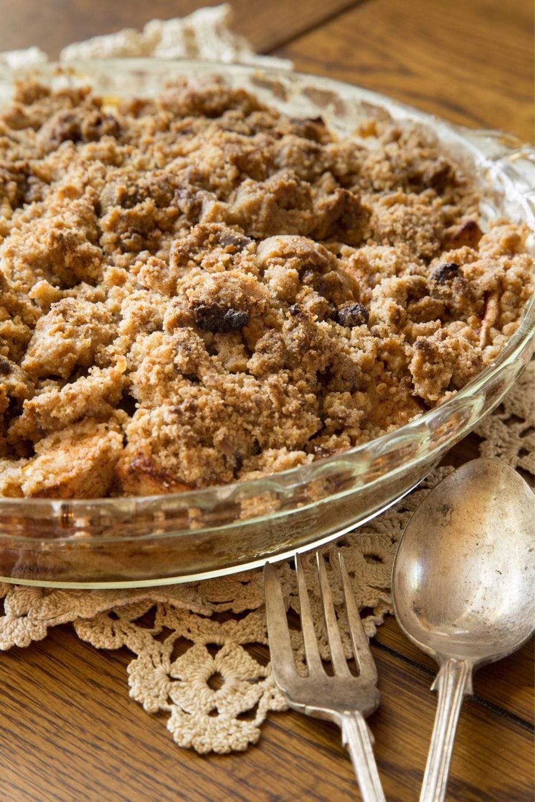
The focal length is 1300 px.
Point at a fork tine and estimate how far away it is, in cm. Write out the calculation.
Position in the image: (332, 624)
Opposite edges: (318, 552), (342, 675)
Span in the image = sqrt((342 - 318)^2 + (675 - 552)^2) = 125 px
Real span: about 3.4 cm
Distance = focal length * real span / span in the image = 1300 * 3.4 / 125 = 35.4 cm
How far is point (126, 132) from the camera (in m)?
0.466
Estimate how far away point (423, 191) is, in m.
0.454
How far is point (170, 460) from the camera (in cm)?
34.9
